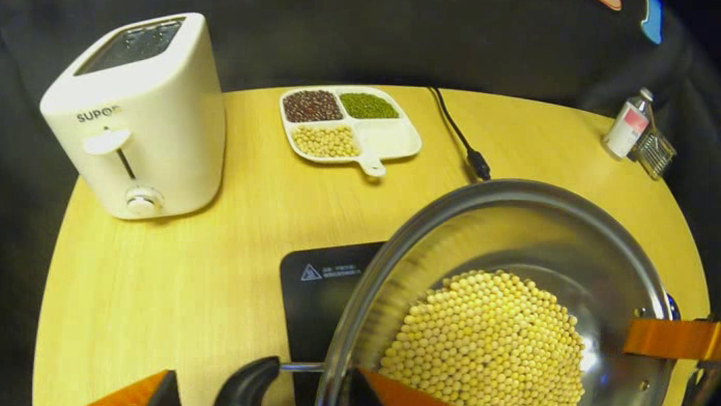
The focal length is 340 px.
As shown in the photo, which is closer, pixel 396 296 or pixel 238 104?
pixel 396 296

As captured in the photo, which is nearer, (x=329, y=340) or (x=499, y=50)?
(x=329, y=340)

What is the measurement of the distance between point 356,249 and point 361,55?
33.3 centimetres

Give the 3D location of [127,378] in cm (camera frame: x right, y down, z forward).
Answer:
(-16.3, 14.7, 16.5)

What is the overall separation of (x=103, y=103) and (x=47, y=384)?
10.25 inches

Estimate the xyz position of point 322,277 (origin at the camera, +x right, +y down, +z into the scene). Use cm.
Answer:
(-2.4, 5.6, 21.4)

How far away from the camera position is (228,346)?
20.4 cm

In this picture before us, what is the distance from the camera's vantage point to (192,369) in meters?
0.185

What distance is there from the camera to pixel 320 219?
30.4 cm

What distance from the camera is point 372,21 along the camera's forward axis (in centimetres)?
38.3

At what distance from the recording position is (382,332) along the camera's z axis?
180mm

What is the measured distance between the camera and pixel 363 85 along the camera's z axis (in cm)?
47.8

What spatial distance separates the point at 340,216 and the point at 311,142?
4.40 inches

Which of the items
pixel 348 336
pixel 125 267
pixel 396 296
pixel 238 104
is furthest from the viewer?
pixel 238 104

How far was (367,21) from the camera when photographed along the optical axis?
0.381m

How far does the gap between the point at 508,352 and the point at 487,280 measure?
0.194 feet

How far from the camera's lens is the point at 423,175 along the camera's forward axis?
0.375 metres
